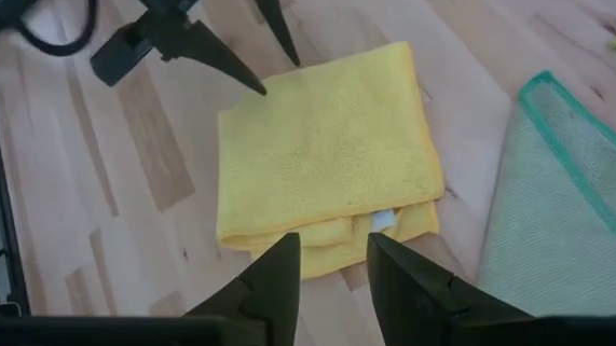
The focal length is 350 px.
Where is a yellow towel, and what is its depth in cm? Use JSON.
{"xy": [328, 157], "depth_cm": 27.6}
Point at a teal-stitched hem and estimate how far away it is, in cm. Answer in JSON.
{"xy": [544, 79], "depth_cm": 25.0}
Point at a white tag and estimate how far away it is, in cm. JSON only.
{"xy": [383, 217], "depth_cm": 26.1}
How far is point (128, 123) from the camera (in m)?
0.379
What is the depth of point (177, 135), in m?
0.353
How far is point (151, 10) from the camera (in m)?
0.221
